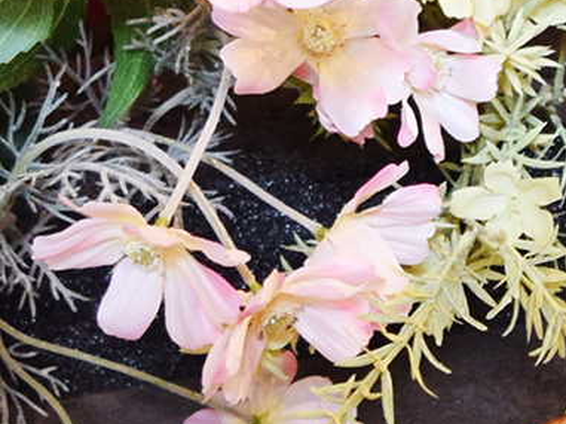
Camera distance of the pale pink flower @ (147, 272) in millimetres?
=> 973mm, roughly.
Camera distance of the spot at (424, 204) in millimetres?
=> 976mm, roughly.
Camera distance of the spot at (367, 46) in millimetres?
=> 962mm, roughly.
